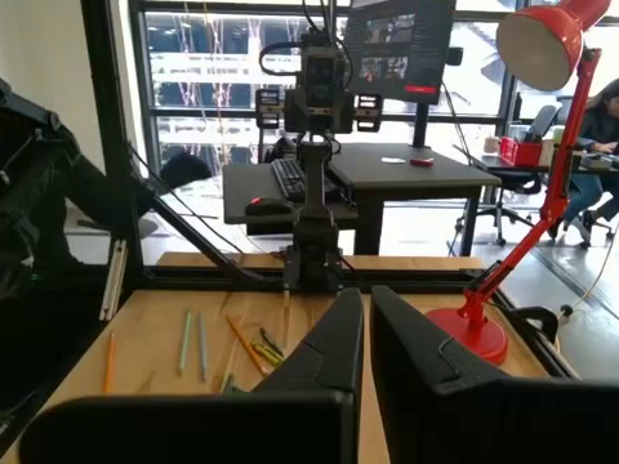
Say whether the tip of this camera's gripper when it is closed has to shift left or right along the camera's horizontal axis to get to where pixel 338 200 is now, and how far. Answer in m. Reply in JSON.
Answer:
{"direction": "right", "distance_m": 0.070}

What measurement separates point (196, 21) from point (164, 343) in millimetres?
3413

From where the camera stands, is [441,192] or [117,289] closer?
[117,289]

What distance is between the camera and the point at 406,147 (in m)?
1.632

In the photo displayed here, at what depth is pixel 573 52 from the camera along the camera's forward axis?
0.510m

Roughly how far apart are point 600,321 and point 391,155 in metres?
1.765

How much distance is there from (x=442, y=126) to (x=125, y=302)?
321.1 centimetres

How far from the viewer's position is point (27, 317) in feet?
2.517

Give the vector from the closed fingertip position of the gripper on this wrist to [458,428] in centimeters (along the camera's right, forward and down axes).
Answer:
(0.3, -6.2, 0.4)

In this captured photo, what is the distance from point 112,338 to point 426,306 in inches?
22.10

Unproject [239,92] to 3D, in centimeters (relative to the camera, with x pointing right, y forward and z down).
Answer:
(-60.0, 359.4, -120.2)

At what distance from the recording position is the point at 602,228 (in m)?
3.280

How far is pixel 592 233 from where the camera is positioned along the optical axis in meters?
3.291

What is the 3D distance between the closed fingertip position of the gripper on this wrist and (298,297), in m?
0.736

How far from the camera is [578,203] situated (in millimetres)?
2797

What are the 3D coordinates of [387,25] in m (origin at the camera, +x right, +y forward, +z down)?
(0.242, 1.277, -0.641)

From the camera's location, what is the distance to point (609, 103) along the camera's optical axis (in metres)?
2.576

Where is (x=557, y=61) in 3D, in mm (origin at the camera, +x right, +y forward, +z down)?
(321, 525, -221)

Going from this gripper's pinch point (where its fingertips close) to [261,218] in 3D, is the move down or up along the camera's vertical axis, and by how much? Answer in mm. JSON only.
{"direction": "up", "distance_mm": 53}

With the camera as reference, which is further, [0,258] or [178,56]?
[178,56]

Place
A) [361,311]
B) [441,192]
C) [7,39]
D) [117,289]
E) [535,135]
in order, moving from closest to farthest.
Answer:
[361,311]
[117,289]
[441,192]
[535,135]
[7,39]

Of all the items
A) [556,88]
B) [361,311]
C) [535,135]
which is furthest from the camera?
[535,135]

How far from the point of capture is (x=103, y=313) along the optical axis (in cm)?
74.4

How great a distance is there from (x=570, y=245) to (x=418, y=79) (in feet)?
9.365

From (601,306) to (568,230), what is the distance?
3.492 feet

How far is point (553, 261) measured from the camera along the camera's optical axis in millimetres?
3037
